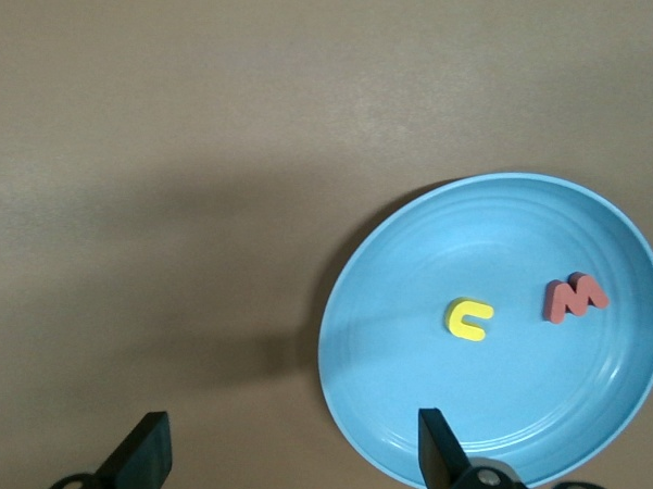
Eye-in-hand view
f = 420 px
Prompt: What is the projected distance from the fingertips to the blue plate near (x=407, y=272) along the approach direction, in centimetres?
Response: 8.2 cm

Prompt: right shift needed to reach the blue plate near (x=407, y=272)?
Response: yes

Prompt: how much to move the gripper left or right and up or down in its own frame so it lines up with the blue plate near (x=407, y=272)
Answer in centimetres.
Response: 6.0 cm to the right, then 4.5 cm up

